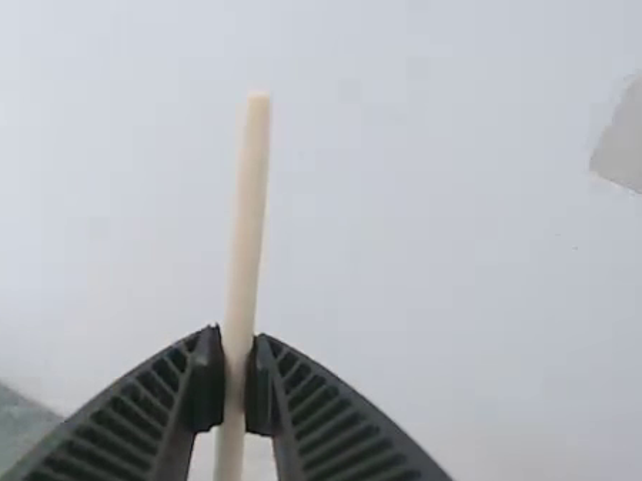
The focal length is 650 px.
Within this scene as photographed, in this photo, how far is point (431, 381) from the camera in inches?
17.04

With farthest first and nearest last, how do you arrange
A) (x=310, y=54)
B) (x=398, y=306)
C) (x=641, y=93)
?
(x=398, y=306) → (x=310, y=54) → (x=641, y=93)

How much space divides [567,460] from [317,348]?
0.545ft

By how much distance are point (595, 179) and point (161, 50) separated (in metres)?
0.262

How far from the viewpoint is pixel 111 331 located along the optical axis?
49.0 centimetres

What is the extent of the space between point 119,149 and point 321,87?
0.489 ft

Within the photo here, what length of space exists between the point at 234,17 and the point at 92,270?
21.9 centimetres

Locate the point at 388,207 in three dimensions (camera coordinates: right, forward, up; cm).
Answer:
(4.1, 39.8, 2.0)

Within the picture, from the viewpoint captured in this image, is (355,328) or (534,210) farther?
(355,328)

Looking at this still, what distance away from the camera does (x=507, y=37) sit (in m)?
0.344

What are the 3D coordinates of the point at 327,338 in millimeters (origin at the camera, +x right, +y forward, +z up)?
(4, 443, -66)

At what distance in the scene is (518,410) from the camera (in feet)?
1.382

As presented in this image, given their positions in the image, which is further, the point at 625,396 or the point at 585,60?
the point at 625,396

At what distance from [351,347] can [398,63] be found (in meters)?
0.188

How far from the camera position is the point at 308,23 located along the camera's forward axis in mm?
367

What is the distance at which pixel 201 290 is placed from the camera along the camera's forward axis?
0.452 m

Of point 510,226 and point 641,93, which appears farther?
point 510,226

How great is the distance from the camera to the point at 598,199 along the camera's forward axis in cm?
36.2

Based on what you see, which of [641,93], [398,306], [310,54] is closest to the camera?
[641,93]

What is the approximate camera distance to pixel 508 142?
36.5cm

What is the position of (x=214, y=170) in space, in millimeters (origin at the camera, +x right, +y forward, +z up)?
(-69, 415, 45)

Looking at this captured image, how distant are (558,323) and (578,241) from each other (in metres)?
0.051

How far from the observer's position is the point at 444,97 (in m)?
0.364
